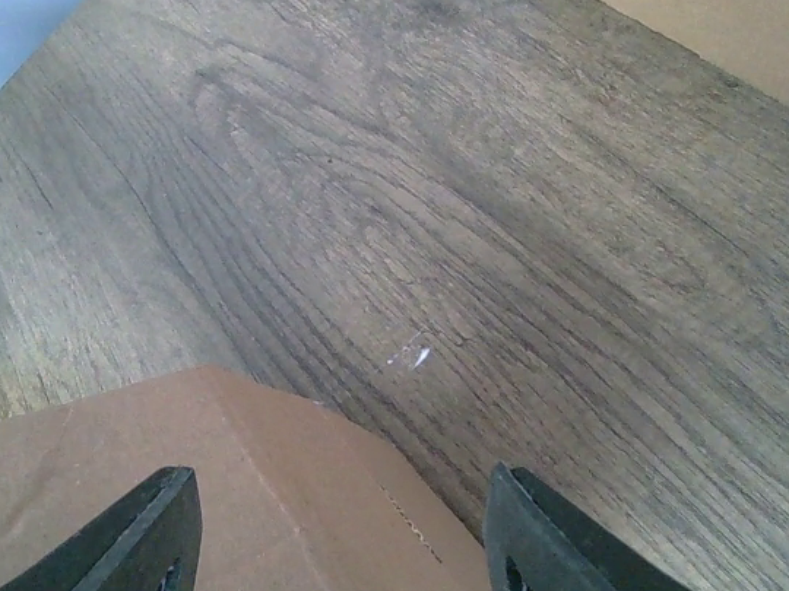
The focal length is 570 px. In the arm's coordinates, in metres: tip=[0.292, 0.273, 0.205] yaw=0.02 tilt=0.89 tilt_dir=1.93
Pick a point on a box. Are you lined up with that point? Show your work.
Box: at (726, 2)
Going straight down, the gripper lands at: (501, 516)
Error right in the image ≈ 0.127 m
Error up in the image ≈ 0.212 m
Image right, in the arm's axes = (cos(yaw), sin(yaw)) = (cos(0.02), sin(0.02)) = (1.000, 0.020)
Image up, in the arm's axes = (-sin(yaw), cos(yaw)) = (-0.020, 1.000)
Move = error right × image right + error up × image up = 0.127 × (1.000, 0.020) + 0.212 × (-0.020, 1.000) = (0.123, 0.215) m
Target = tip + move = (0.292, 0.273) + (0.123, 0.215) = (0.415, 0.488) m
Distance to move = √(0.123² + 0.215²) = 0.248 m
Lined up (within 0.02 m)? 0.248 ≥ 0.02, so no
